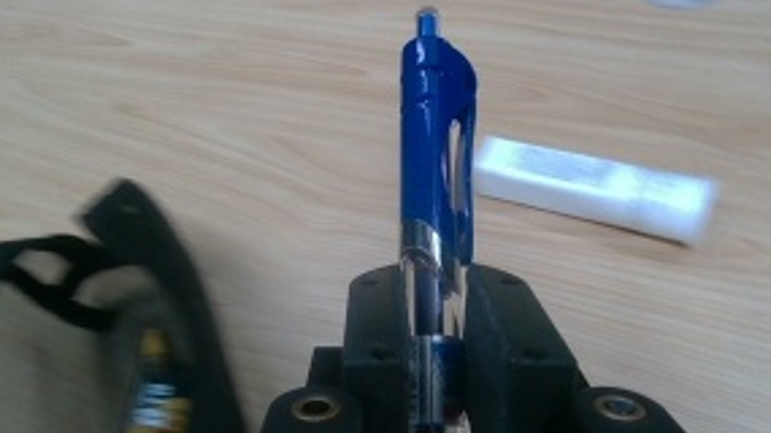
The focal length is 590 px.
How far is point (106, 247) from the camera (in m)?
0.221
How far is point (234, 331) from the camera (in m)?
0.250
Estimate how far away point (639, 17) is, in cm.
30.3
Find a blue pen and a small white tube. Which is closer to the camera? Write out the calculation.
Blue pen: pixel (436, 133), depth ~ 10.1 cm
Small white tube: pixel (656, 204), depth ~ 21.7 cm
Compare the depths: 10.1 < 21.7
Closer to the camera: blue pen
